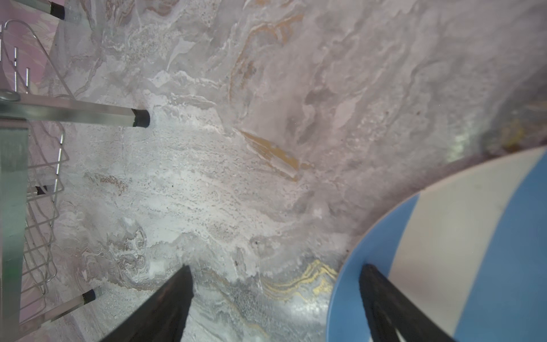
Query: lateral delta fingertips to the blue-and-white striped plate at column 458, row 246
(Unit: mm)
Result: About 78 millimetres to the right, I think.
